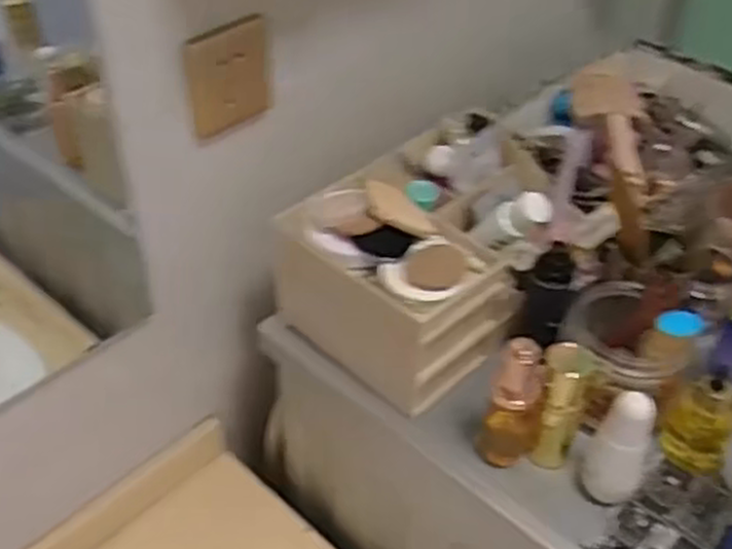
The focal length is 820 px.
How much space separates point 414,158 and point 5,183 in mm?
627

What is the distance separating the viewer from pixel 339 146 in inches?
34.69

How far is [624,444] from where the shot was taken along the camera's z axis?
61.5 centimetres

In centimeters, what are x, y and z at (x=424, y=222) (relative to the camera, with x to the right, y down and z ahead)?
(5.0, -4.5, 71.3)

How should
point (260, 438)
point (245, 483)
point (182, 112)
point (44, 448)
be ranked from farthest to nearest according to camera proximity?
point (260, 438), point (245, 483), point (44, 448), point (182, 112)

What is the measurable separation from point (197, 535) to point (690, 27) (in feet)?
3.776

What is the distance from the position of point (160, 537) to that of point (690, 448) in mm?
527

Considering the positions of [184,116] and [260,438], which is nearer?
[184,116]

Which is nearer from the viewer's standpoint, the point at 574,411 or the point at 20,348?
the point at 574,411

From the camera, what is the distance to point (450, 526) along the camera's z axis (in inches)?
28.09

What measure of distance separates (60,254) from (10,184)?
4.77 inches

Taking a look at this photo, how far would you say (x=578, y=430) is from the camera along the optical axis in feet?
2.219

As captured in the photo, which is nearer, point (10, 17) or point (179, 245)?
point (179, 245)

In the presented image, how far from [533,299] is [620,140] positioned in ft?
0.747

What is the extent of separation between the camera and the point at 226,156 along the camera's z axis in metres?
0.755

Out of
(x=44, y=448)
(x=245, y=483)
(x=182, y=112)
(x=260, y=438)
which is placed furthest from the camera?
(x=260, y=438)

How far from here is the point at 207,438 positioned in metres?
0.891

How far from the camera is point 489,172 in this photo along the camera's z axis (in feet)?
2.732

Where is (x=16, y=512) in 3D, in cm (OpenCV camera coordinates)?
(-33.5, 22.9, 78.4)

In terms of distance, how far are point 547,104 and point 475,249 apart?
0.335m

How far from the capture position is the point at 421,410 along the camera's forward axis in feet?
2.320

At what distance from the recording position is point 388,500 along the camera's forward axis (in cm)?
77.8

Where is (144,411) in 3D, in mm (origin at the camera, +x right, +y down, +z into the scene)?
(-228, 141, 842)
